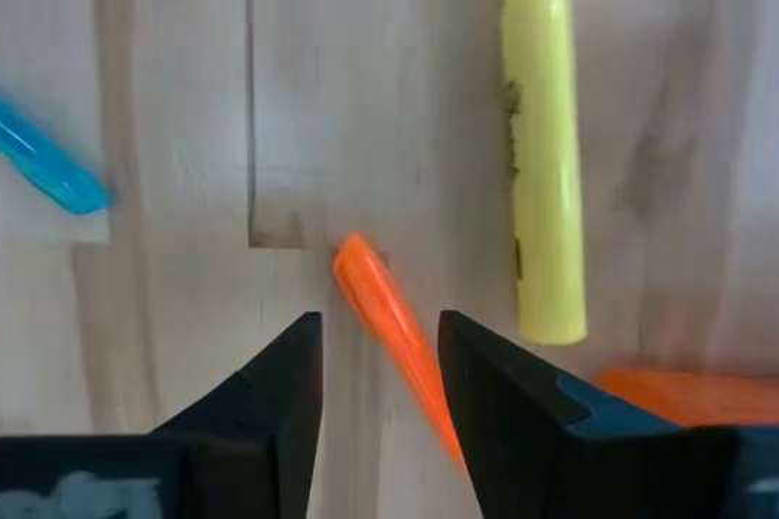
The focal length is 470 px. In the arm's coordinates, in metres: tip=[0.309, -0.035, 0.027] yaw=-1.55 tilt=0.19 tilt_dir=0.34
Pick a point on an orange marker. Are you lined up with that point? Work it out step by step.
Orange marker: at (362, 274)
Spot straight below the gripper: (387, 301)
Error right in the image ≈ -0.007 m
Error up in the image ≈ 0.008 m
Image right, in the arm's axes = (cos(yaw), sin(yaw)) = (cos(-1.55), sin(-1.55)) = (0.021, -1.000)
Image up, in the arm's axes = (-sin(yaw), cos(yaw)) = (1.000, 0.021)
Move = error right × image right + error up × image up = -0.007 × (0.021, -1.000) + 0.008 × (1.000, 0.021) = (0.008, 0.007) m
Target = tip + move = (0.309, -0.035) + (0.008, 0.007) = (0.317, -0.028) m
Length of the move = √(0.008² + 0.007²) = 0.011 m
Lined up (within 0.02 m)? 0.011 < 0.02, so yes
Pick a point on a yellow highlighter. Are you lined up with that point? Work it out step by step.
Yellow highlighter: at (538, 49)
Spot straight below the gripper: (387, 301)
Error right in the image ≈ 0.037 m
Error up in the image ≈ 0.067 m
Image right, in the arm's axes = (cos(yaw), sin(yaw)) = (cos(-1.55), sin(-1.55)) = (0.021, -1.000)
Image up, in the arm's axes = (-sin(yaw), cos(yaw)) = (1.000, 0.021)
Move = error right × image right + error up × image up = 0.037 × (0.021, -1.000) + 0.067 × (1.000, 0.021) = (0.068, -0.036) m
Target = tip + move = (0.309, -0.035) + (0.068, -0.036) = (0.377, -0.071) m
Length of the move = √(0.068² + (-0.036)²) = 0.077 m
Lined up (within 0.02 m)? 0.077 ≥ 0.02, so no
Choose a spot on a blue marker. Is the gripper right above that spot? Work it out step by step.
Blue marker: at (54, 172)
Spot straight below the gripper: (387, 301)
Error right in the image ≈ -0.095 m
Error up in the image ≈ 0.037 m
Image right, in the arm's axes = (cos(yaw), sin(yaw)) = (cos(-1.55), sin(-1.55)) = (0.021, -1.000)
Image up, in the arm's axes = (-sin(yaw), cos(yaw)) = (1.000, 0.021)
Move = error right × image right + error up × image up = -0.095 × (0.021, -1.000) + 0.037 × (1.000, 0.021) = (0.035, 0.096) m
Target = tip + move = (0.309, -0.035) + (0.035, 0.096) = (0.344, 0.061) m
Length of the move = √(0.035² + 0.096²) = 0.102 m
Lined up (within 0.02 m)? 0.102 ≥ 0.02, so no
